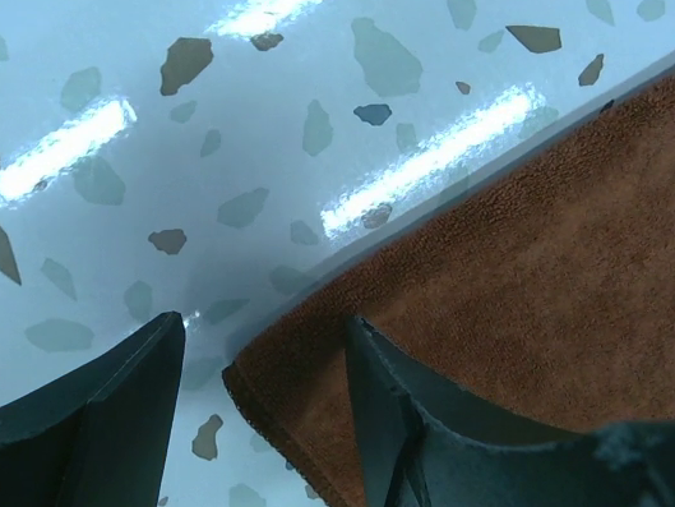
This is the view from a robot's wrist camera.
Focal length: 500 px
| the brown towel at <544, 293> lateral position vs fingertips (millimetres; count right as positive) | 95 |
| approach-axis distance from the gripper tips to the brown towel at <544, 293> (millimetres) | 18 |
